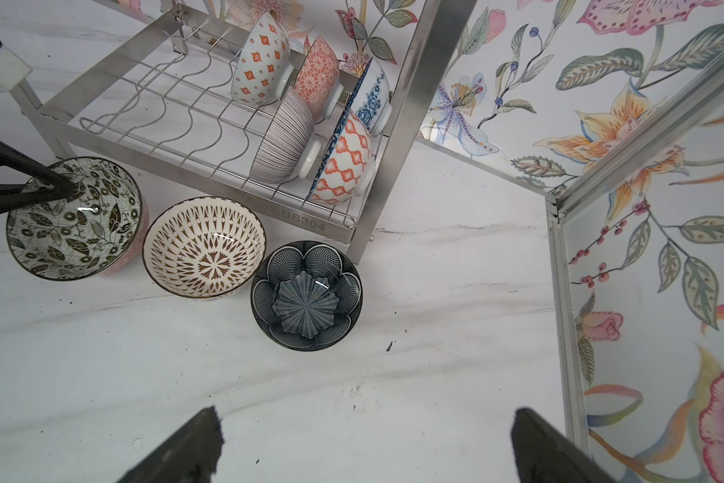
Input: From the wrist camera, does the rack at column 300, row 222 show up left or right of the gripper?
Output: Left
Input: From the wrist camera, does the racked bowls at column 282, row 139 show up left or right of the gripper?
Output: Left
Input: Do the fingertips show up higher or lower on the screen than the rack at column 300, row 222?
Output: Lower
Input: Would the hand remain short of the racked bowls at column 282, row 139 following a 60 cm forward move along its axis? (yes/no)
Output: No
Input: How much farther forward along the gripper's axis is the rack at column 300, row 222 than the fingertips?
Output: About 27.2 cm
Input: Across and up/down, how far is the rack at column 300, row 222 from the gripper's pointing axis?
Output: 7.2 cm to the left / 4.1 cm down
